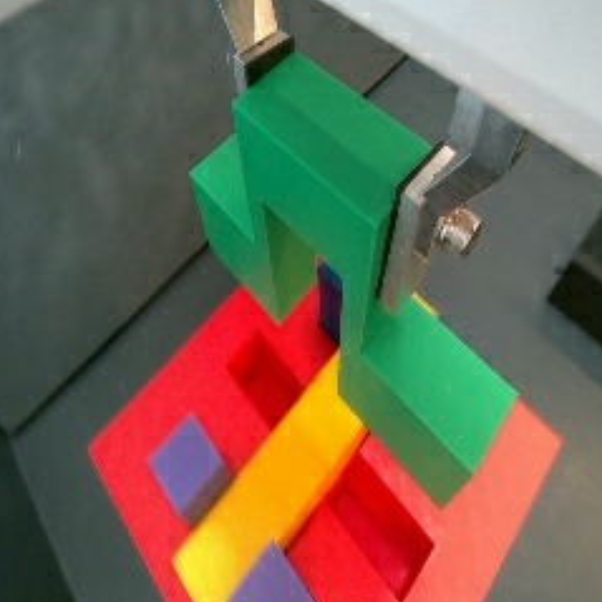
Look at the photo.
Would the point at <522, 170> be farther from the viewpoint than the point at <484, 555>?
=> yes
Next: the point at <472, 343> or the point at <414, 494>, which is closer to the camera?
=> the point at <414, 494>
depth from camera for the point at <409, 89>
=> 50.0cm
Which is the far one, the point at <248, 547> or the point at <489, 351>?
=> the point at <489, 351>
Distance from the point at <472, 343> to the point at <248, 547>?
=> 23.7cm
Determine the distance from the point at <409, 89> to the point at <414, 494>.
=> 39.2cm
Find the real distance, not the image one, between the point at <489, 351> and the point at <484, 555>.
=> 14.9cm
